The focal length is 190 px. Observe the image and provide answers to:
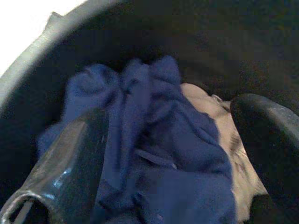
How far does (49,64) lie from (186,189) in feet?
0.379

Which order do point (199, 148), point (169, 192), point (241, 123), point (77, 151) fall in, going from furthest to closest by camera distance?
point (199, 148) > point (169, 192) > point (241, 123) > point (77, 151)

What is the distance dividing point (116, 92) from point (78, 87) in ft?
0.091

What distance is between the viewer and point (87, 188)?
63mm

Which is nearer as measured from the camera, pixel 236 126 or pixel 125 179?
pixel 236 126

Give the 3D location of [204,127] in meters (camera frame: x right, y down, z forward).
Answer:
(0.052, 0.017, 0.180)

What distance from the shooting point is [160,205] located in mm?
121

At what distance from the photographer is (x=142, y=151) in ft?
0.465

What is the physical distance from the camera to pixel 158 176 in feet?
0.423

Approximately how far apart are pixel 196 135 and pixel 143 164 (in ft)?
0.200

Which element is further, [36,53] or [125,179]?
[125,179]

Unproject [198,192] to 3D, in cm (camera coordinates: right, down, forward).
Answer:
(3.4, 5.6, 12.8)

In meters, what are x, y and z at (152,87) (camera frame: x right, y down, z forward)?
(0.003, -0.021, 0.174)

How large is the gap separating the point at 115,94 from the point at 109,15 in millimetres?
55

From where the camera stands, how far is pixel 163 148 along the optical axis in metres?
0.160

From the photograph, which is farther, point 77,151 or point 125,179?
point 125,179

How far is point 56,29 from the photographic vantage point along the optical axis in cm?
10.0

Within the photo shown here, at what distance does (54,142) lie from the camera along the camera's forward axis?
66 millimetres

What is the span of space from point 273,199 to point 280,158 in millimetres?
16

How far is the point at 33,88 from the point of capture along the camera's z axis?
0.108 metres

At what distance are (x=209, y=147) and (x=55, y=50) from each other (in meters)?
0.135

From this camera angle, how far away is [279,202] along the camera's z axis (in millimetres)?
67

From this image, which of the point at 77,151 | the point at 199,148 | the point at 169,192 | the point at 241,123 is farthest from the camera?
the point at 199,148
